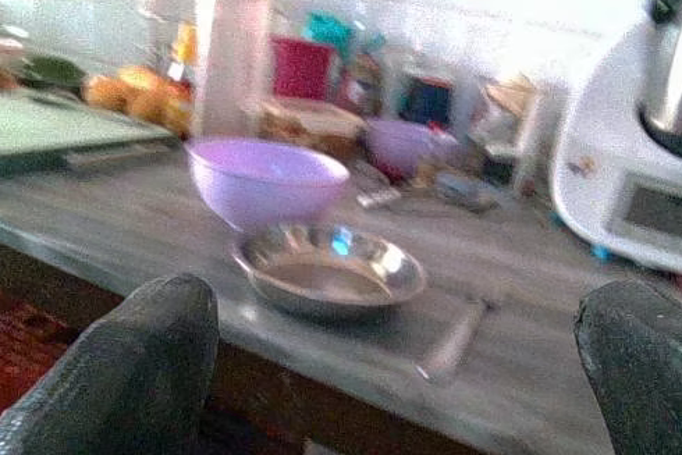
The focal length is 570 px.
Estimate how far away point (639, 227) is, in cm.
60.2
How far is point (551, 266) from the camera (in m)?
0.565
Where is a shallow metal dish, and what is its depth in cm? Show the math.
Position in the image: (315, 270)
Edge pixels: (243, 268), (425, 275)
Size in pixels = √((425 - 243)² + (275 - 268)²) = 182 px
Actual size ≈ 12.6 cm
Distance = focal length × actual size / size in pixels = 570 × 12.6 / 182 = 39.5 cm
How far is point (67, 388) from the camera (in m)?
0.062
